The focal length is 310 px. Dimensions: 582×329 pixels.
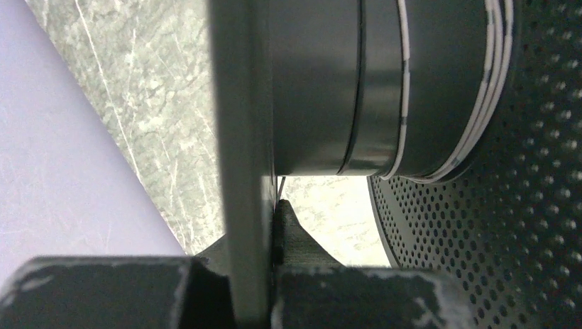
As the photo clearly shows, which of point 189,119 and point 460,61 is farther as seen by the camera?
point 189,119

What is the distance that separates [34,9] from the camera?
39.1 cm

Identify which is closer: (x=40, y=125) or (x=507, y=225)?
(x=507, y=225)

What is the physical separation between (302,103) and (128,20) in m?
0.32

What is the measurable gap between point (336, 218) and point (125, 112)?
0.30m

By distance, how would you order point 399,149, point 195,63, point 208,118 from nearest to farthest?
point 399,149 < point 195,63 < point 208,118

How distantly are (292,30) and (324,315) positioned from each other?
0.08 meters

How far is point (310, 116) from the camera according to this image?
0.327ft

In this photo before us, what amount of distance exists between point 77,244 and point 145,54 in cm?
26.7

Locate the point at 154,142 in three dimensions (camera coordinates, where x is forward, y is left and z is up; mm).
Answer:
(401, 180, 29)

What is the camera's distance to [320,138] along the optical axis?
10.4cm

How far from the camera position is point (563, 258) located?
7.0 cm

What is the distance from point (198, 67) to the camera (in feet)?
1.02

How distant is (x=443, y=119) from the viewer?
0.10m

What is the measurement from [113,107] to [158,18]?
0.16 meters

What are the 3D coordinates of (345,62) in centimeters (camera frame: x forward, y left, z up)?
(9.5, -1.7, 3.2)

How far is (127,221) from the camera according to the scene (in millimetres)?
453

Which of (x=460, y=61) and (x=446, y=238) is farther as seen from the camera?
(x=446, y=238)

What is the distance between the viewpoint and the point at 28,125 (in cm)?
38.6

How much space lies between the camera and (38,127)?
394 millimetres

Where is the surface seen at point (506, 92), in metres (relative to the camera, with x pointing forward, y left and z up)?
(0.089, -0.063, 0.021)

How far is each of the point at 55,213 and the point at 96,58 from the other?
0.21 metres

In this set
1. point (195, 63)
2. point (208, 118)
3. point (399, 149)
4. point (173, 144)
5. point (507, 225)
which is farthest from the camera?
point (173, 144)
